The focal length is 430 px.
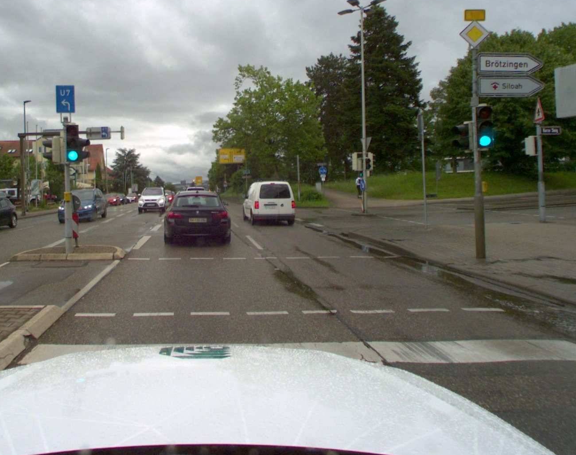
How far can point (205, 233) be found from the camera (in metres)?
10.7

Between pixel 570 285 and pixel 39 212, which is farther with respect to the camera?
pixel 39 212

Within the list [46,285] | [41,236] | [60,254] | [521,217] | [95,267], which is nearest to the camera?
[46,285]

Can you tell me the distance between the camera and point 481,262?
9.41 meters

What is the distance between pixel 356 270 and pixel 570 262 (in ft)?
12.5

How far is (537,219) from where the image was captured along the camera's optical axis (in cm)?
1675

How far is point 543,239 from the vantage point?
1199 centimetres

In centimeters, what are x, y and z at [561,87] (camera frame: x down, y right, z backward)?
(-850, 1587, -2978)

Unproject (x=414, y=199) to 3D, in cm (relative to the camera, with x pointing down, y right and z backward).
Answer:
(-231, 927, -3675)

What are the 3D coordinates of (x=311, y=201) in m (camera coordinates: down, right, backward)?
(-2.10, 1.44, -35.53)

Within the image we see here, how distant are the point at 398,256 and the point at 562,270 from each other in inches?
108

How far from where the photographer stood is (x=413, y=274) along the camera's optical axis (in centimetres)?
814

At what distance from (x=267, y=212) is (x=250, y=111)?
27.1 metres

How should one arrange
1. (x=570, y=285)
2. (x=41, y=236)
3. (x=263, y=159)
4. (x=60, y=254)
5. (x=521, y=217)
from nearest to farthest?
(x=570, y=285), (x=60, y=254), (x=41, y=236), (x=521, y=217), (x=263, y=159)

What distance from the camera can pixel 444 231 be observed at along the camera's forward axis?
13755 mm

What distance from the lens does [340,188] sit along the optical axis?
48.3 m

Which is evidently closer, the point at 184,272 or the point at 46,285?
the point at 46,285

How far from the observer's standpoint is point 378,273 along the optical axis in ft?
26.7

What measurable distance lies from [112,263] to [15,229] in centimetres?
1146

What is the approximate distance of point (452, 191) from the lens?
128 ft

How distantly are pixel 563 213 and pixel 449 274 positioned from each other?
43.2 feet

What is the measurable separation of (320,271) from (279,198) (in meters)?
9.14

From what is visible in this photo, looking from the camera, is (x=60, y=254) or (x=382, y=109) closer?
(x=60, y=254)
